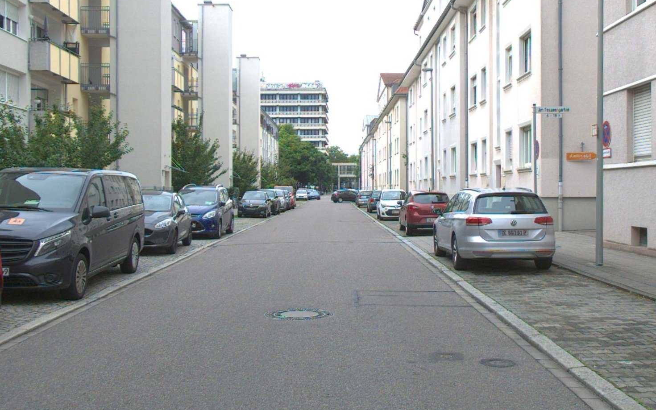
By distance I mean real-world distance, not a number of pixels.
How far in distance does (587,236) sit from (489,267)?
25.5 feet

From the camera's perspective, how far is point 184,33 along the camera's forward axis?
63.2m

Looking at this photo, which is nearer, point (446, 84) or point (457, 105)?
point (457, 105)

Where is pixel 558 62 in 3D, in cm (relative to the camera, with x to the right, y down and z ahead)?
(735, -434, 2268)

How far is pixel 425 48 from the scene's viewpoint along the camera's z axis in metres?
46.5

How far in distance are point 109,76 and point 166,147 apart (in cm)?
685

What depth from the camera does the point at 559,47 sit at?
2264cm

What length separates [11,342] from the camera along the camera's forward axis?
25.2ft

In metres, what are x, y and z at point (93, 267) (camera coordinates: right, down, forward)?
(-3.73, 0.95, 11.63)

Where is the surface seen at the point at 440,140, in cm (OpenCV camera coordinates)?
(662, -361, 4202)

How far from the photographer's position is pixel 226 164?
60807 millimetres

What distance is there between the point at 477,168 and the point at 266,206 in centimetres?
1319

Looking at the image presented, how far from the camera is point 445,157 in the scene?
135 feet

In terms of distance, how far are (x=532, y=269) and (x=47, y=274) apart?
8082 millimetres

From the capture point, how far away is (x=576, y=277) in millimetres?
11838

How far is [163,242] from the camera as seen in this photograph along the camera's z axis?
682 inches

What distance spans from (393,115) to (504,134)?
5163 cm

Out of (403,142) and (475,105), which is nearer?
(475,105)

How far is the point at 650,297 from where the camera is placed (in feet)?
31.3

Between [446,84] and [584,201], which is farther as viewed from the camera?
[446,84]

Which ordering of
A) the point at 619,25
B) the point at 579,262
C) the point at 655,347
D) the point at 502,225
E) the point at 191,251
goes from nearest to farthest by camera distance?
the point at 655,347 < the point at 502,225 < the point at 579,262 < the point at 619,25 < the point at 191,251

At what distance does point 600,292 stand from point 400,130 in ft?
199

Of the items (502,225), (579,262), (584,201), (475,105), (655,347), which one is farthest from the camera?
(475,105)
